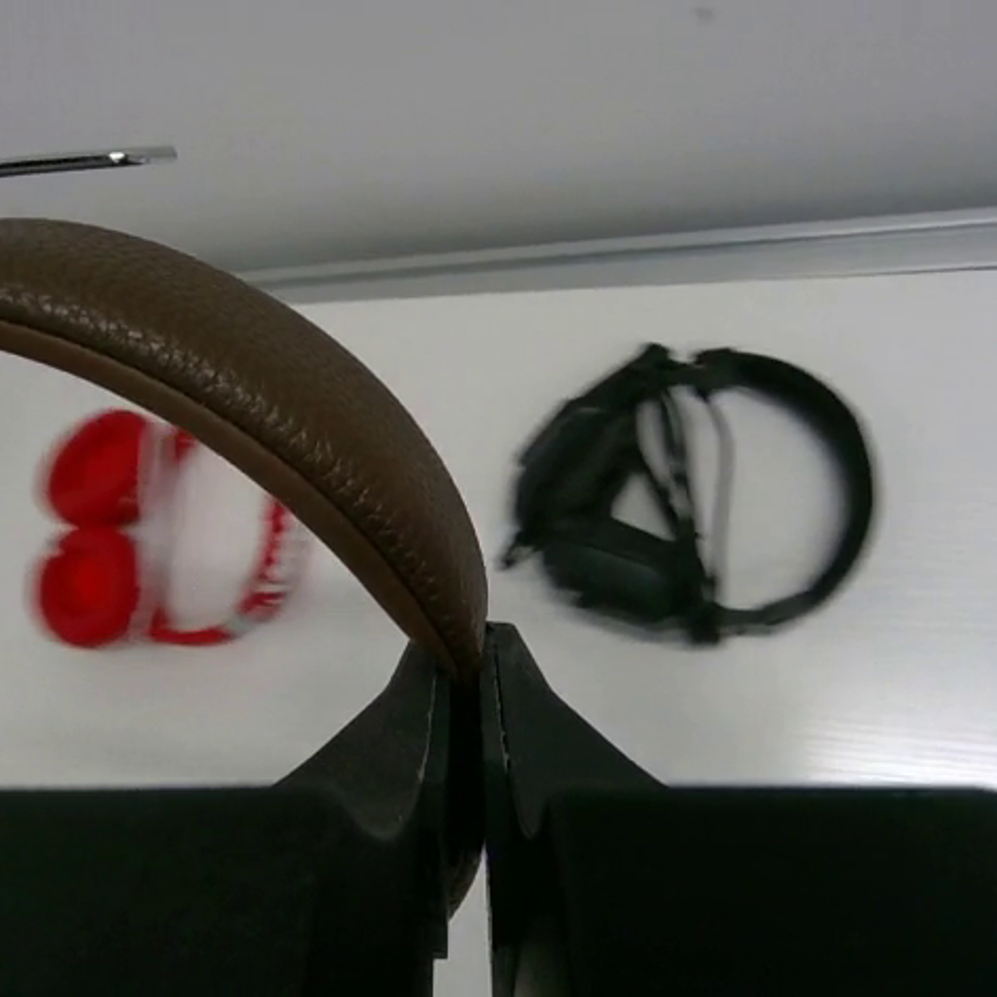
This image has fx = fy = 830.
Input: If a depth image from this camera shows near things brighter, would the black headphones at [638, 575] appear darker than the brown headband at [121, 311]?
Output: yes
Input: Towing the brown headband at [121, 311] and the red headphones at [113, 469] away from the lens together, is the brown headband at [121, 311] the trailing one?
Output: yes
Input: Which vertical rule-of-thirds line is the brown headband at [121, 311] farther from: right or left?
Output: right
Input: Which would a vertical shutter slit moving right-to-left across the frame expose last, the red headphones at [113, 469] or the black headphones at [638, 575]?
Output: the red headphones
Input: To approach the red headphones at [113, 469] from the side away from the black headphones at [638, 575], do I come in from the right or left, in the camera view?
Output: left
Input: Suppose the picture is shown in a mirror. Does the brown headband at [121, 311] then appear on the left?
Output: no
